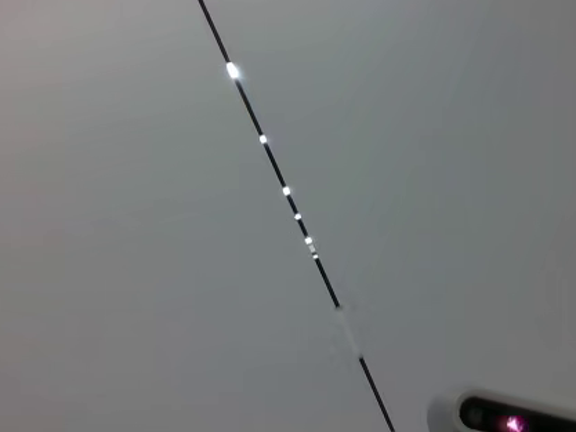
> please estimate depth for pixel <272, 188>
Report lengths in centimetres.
86.7
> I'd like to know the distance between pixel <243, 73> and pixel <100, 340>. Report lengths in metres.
0.308
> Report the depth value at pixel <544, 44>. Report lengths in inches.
34.5
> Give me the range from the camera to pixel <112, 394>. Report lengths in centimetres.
84.7
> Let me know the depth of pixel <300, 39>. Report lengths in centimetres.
88.9
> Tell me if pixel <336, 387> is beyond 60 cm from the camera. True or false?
true
